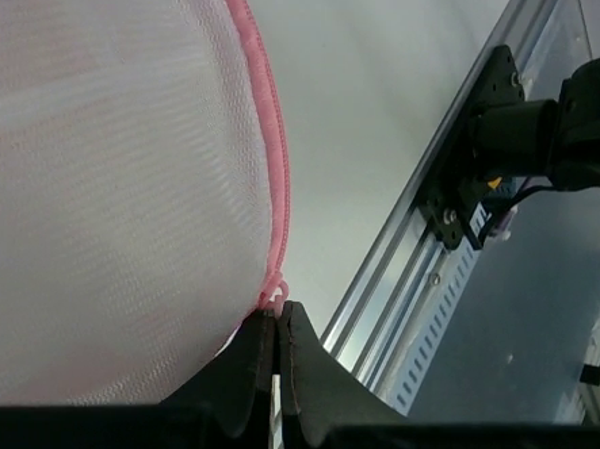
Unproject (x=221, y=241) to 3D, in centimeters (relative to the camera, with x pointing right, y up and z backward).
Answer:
(-4.1, -0.9, -27.1)

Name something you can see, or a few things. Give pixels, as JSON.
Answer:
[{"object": "mesh laundry bag", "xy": [37, 167]}]

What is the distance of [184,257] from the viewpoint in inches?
10.19

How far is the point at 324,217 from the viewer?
34.1cm

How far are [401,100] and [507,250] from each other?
0.238m

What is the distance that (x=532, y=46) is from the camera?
0.571 metres

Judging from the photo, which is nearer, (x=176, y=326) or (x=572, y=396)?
(x=176, y=326)

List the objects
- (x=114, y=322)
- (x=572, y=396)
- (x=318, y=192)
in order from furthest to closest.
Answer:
(x=572, y=396) > (x=318, y=192) > (x=114, y=322)

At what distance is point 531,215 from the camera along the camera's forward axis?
59.6 cm

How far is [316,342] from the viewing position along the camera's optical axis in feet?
0.360

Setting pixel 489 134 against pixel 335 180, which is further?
pixel 489 134

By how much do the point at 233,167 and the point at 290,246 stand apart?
0.232 feet

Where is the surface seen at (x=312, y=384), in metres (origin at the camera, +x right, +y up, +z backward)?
(0.002, -0.027, -0.087)

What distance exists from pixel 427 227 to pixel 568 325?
404 mm

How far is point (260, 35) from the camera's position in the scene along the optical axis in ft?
0.931

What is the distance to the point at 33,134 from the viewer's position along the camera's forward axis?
20.6 centimetres

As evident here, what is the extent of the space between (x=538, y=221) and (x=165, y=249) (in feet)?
1.611

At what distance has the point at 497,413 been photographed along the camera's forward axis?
21.96 inches
